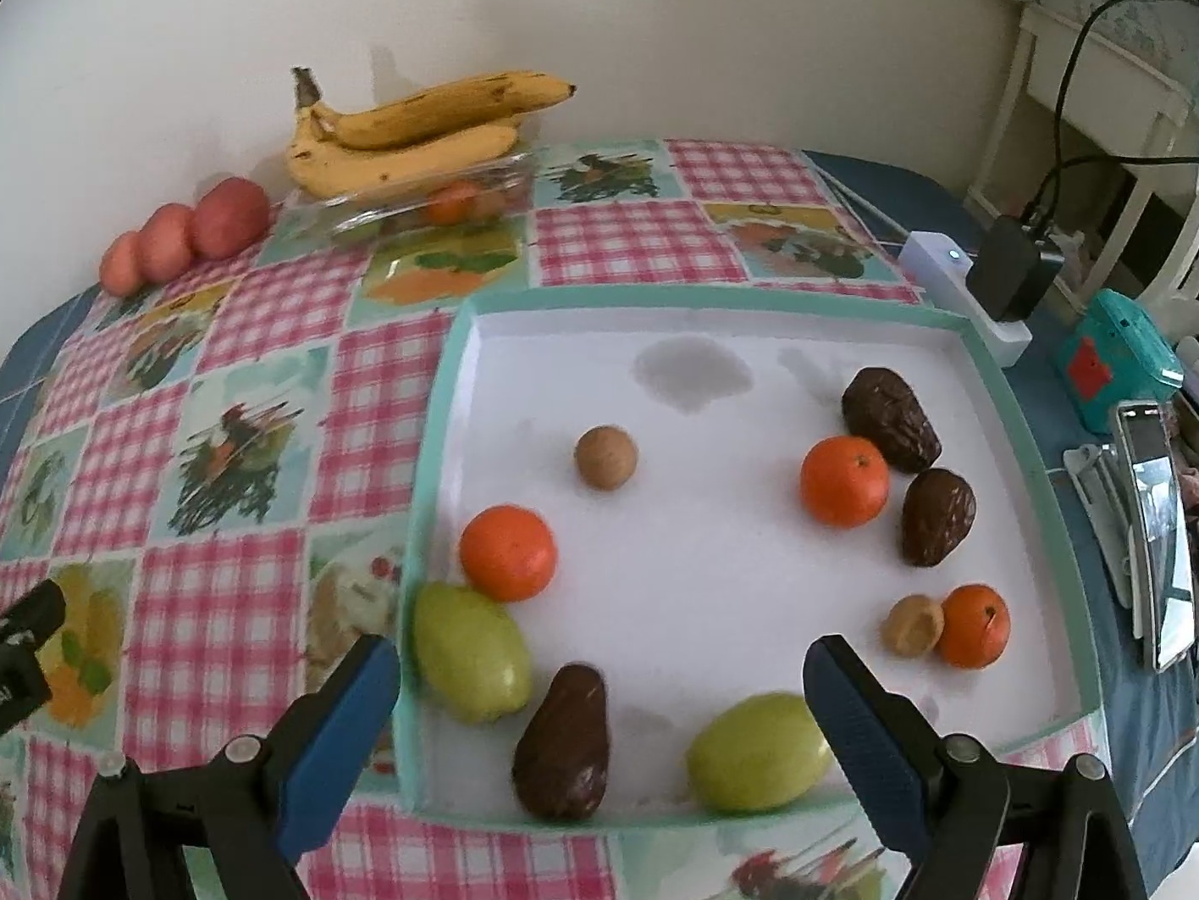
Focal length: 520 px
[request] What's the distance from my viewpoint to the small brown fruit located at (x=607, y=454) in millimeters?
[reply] 201 millimetres
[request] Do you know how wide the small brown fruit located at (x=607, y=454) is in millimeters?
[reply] 24 millimetres
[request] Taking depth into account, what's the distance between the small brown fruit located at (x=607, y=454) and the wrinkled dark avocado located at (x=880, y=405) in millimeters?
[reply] 125 millimetres
